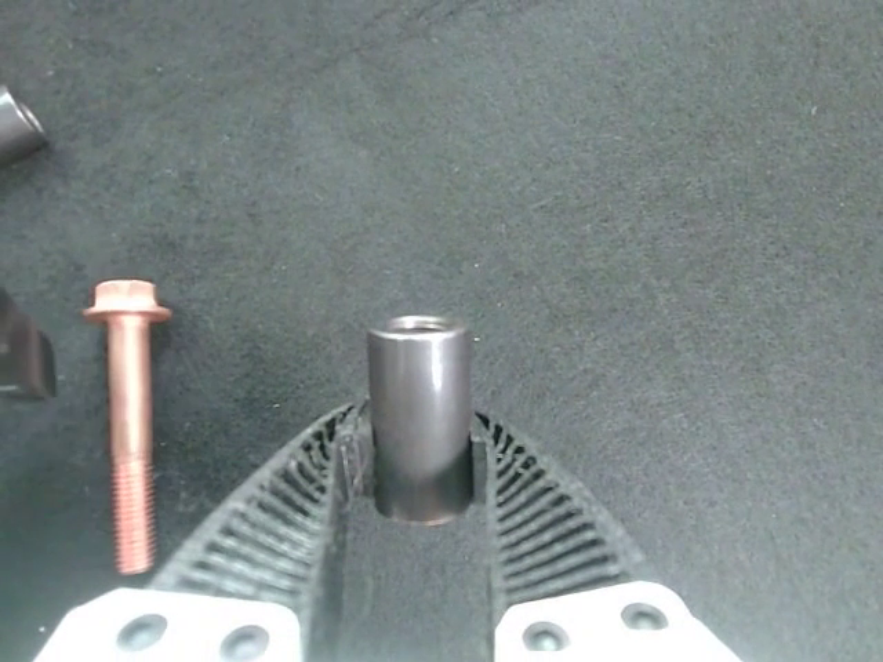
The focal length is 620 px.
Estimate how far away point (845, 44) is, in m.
0.221
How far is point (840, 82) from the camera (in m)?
0.216
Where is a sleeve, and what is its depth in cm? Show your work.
Position in the image: (421, 379)
Edge pixels: (371, 420), (469, 418)
Size in the image = √((469 − 371)² + (420 − 418)²) = 98 px
Real size ≈ 1.9 cm
Depth = focal length × real size ÷ size in the image = 620 × 1.9 ÷ 98 = 12.0 cm
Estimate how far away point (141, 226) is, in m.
0.184
